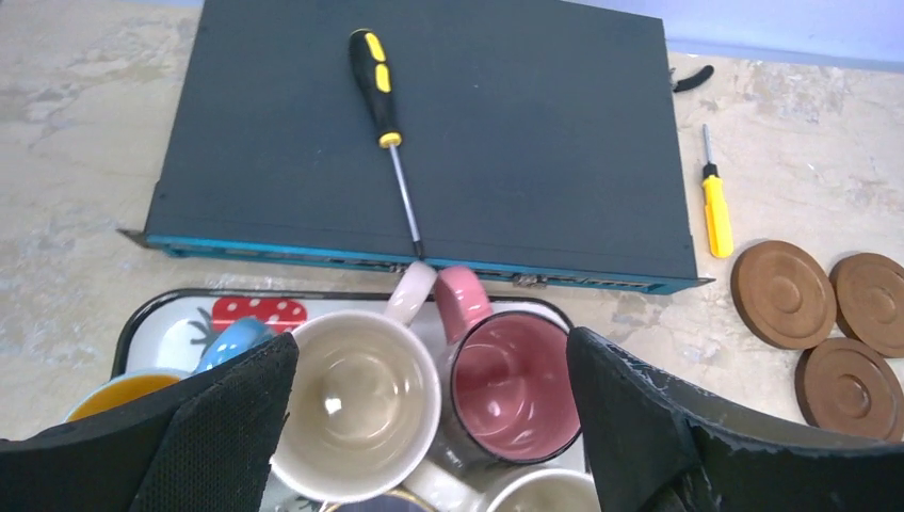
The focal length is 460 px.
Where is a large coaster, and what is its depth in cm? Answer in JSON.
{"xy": [783, 293], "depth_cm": 45.2}
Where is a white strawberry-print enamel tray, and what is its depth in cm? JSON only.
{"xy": [177, 324], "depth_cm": 34.6}
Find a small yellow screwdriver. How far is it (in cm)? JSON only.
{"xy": [716, 207], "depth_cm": 45.6}
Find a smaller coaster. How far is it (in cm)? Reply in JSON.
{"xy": [868, 276], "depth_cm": 47.3}
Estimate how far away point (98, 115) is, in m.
0.389
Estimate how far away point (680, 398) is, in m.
0.088
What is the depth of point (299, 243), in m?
0.343
